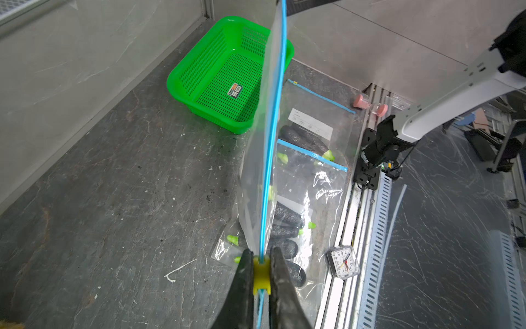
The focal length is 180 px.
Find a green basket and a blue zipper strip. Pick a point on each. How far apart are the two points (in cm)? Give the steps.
Green basket: at (223, 62), depth ≈ 64.9 cm
Blue zipper strip: at (294, 82), depth ≈ 66.9 cm
Offset across the image ≈ 26.2 cm
Depth offset = 66.9 − 64.9 = 2.0 cm
Straight-line distance = √(offset across the image² + depth offset²) = √(26.2² + 2.0²) = 26.3 cm
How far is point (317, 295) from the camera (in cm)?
41.5
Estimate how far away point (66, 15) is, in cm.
38.6
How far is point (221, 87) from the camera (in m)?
0.606
